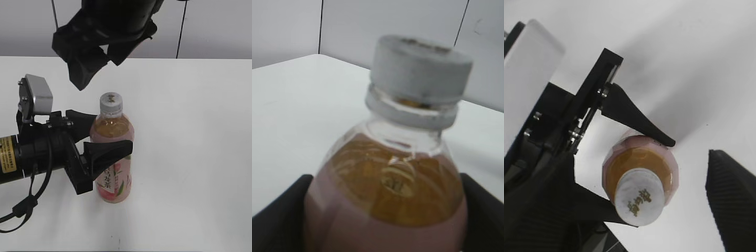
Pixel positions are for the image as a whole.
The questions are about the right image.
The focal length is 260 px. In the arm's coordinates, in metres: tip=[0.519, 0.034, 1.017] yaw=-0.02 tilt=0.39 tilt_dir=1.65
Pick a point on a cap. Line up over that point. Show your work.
Cap: pixel (638, 198)
Going straight down, the gripper lands at: (644, 145)
Error right in the picture ≈ -0.003 m
Error up in the picture ≈ -0.023 m
Picture right, in the arm's axes = (cos(yaw), sin(yaw)) = (cos(-0.02), sin(-0.02)) = (1.000, -0.020)
Picture up, in the arm's axes = (-sin(yaw), cos(yaw)) = (0.020, 1.000)
Move = error right × picture right + error up × picture up = -0.003 × (1.000, -0.020) + (-0.023) × (0.020, 1.000) = (-0.003, -0.023) m
New position = tip + move = (0.519, 0.034) + (-0.003, -0.023) = (0.516, 0.011) m
Distance to move = √((-0.003)² + (-0.023)²) = 0.023 m
Lined up before moving (within 0.02 m)? 0.023 ≥ 0.02, so no
